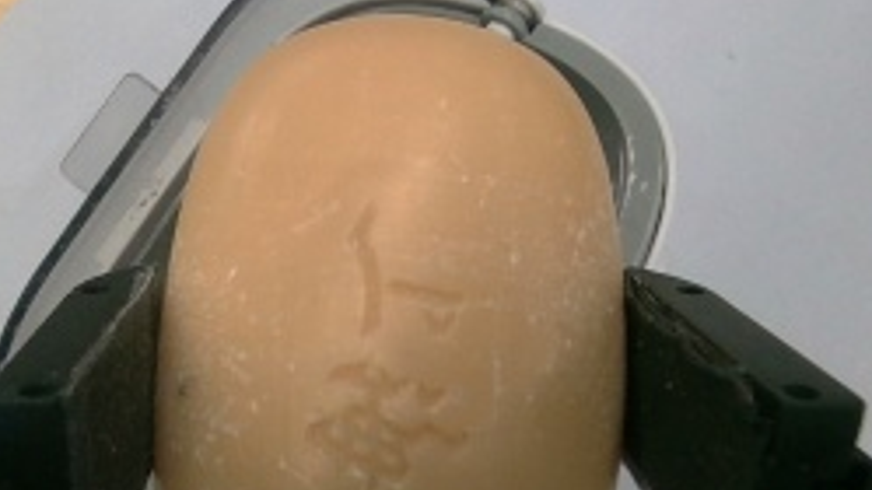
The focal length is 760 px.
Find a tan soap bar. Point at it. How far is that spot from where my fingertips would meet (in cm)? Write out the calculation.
Where the fingertips would meet: at (370, 307), depth: about 10.8 cm
Tan soap bar: at (390, 379), depth: about 8.2 cm
Forward = object depth - fingertip depth = 8.2 - 10.8 = -2.6 cm
Right of the fingertips: about 0.1 cm
Down from the fingertips: about 0.9 cm
Distance = sqrt(forward^2 + right^2 + down^2) = sqrt((-2.6)^2 + 0.1^2 + 0.9^2) = 2.8 cm
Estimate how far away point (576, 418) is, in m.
0.089
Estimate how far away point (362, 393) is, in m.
0.082
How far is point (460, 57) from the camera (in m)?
0.096
